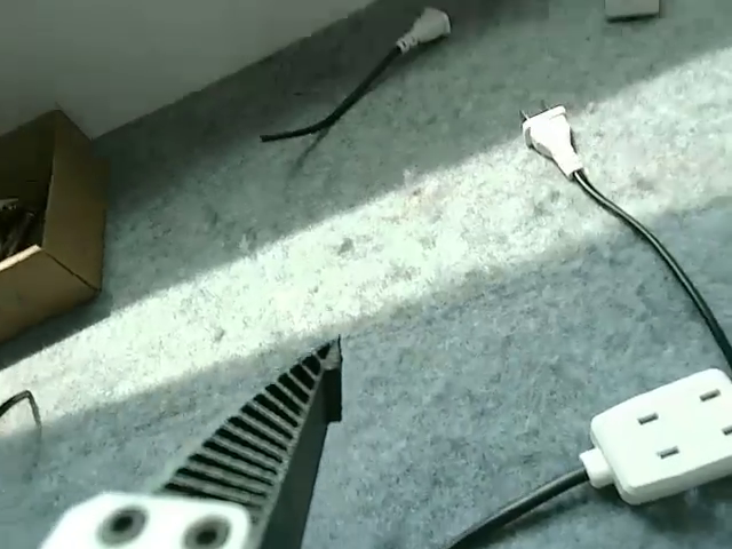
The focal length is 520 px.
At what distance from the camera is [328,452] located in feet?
0.76

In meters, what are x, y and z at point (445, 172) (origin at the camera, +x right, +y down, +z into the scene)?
(0.046, -0.059, 0.298)

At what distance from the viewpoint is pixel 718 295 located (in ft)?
0.69

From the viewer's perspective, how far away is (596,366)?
213mm

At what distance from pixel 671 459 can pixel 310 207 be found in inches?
8.91

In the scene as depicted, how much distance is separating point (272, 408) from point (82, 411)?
0.24 m

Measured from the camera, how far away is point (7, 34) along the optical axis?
38.4 cm

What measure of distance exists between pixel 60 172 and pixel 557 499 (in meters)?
0.36

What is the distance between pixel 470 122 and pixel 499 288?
11.8 centimetres

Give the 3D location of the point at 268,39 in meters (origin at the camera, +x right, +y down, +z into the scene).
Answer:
(-0.081, -0.194, 0.428)

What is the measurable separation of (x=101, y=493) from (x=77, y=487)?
0.67 inches

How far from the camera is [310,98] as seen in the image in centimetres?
38.1

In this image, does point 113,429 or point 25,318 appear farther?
point 25,318

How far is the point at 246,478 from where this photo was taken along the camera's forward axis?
0.283 feet

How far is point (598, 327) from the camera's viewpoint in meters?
0.22

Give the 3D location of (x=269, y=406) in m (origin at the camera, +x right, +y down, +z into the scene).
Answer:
(-0.019, 0.026, 0.104)

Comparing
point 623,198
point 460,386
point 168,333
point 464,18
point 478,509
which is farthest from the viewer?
point 464,18

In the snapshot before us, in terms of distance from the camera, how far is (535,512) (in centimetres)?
19.3

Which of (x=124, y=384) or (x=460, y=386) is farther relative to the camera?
(x=124, y=384)

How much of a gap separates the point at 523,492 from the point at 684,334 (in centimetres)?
9.0

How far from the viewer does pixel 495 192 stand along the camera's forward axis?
0.28 metres

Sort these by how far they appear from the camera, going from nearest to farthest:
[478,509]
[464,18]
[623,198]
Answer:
[478,509]
[623,198]
[464,18]

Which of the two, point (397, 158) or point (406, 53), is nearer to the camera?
point (397, 158)
